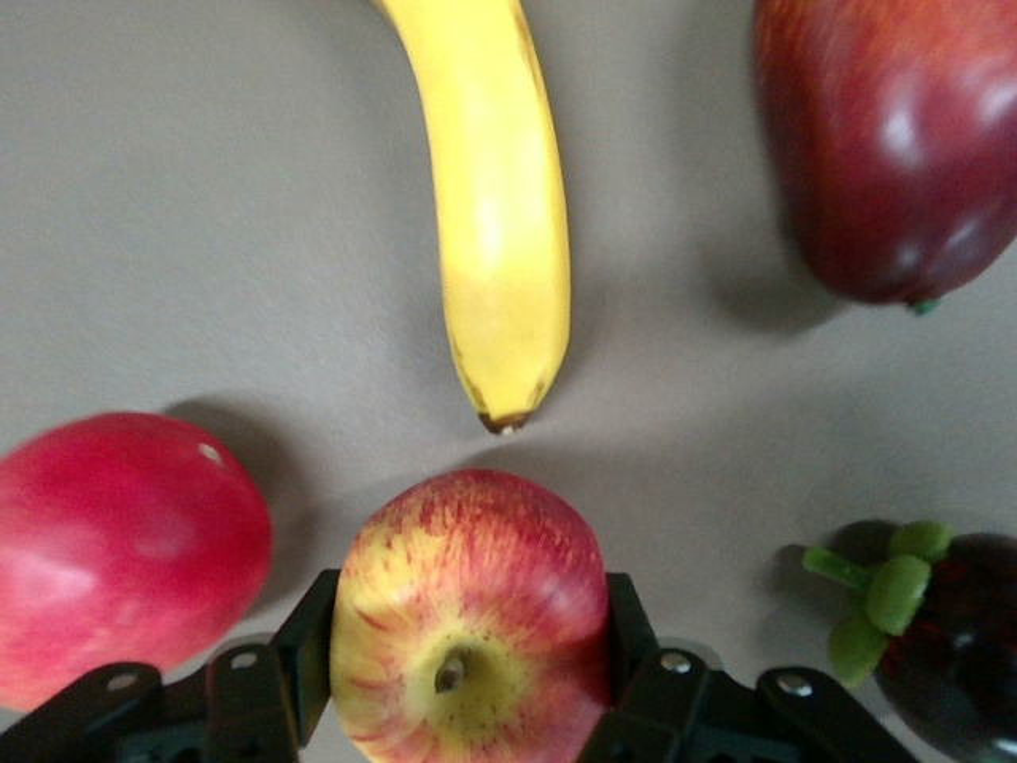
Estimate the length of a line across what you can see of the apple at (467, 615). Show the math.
Actual size ≈ 5.9 cm
Endpoints: (334, 615), (606, 615)
Size in pixels = 606 - 334 = 272 px
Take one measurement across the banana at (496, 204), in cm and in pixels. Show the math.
Actual size ≈ 3.4 cm
Endpoints: (438, 217), (563, 190)
Size in pixels = sqrt((563 - 438)^2 + (217 - 190)^2) = 128 px
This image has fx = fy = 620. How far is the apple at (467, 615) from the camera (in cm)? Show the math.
Depth = focal length * actual size / size in pixels = 620 * 5.9 / 272 = 13.4 cm
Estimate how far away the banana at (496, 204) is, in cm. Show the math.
Depth = focal length * actual size / size in pixels = 620 * 3.4 / 128 = 16.5 cm
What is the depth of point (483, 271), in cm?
16.1
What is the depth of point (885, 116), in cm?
13.7
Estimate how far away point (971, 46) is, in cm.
13.0
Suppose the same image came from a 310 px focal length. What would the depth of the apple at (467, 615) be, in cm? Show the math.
Depth = focal length * actual size / size in pixels = 310 * 5.9 / 272 = 6.7 cm
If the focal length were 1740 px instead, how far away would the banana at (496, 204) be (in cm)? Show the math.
Depth = focal length * actual size / size in pixels = 1740 * 3.4 / 128 = 46.2 cm
